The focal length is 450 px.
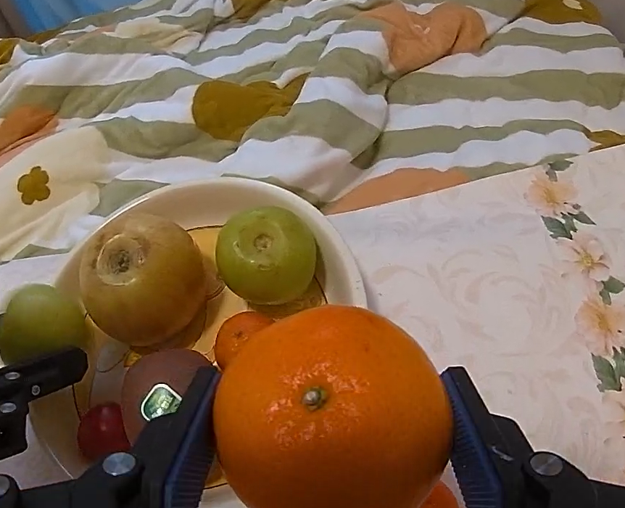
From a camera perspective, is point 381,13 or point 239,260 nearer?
point 239,260

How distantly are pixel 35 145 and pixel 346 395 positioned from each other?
0.785 m

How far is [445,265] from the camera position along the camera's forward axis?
0.251 metres

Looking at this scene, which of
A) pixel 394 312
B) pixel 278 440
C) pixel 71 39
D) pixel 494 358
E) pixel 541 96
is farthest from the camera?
pixel 71 39

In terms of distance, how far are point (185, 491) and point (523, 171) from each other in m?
0.292

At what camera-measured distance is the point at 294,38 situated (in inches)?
30.14

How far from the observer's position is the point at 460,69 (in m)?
0.663

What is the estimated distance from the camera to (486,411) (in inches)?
3.45

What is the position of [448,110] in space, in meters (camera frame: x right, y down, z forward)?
(0.198, -0.212, 0.612)

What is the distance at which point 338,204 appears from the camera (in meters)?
0.509

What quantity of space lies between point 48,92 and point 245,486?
88.1 centimetres

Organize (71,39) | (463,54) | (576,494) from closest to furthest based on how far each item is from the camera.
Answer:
(576,494) < (463,54) < (71,39)

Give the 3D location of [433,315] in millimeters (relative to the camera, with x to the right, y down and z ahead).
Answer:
(66, 33, 235)

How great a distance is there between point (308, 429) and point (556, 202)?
0.257 meters

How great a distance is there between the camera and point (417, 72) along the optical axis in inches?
26.45

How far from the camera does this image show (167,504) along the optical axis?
0.066 m

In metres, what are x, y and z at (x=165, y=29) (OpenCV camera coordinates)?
(-0.320, -0.484, 0.839)

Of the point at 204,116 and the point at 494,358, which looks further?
the point at 204,116

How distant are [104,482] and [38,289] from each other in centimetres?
18.0

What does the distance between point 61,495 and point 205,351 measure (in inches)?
6.83

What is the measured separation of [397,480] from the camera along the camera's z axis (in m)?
0.082

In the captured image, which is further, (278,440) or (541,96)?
(541,96)

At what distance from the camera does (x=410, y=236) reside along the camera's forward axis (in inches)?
10.67
